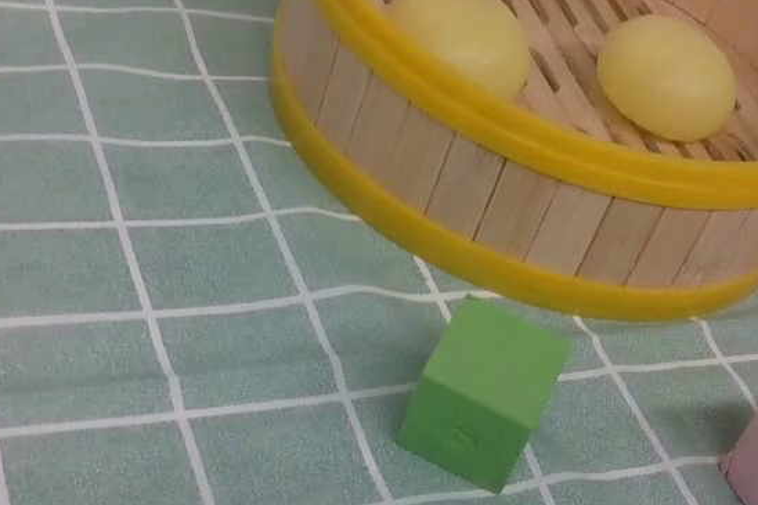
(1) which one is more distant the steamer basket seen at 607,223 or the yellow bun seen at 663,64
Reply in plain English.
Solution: Looks like the yellow bun.
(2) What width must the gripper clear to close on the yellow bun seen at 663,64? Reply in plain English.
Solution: Just about 5.6 cm.
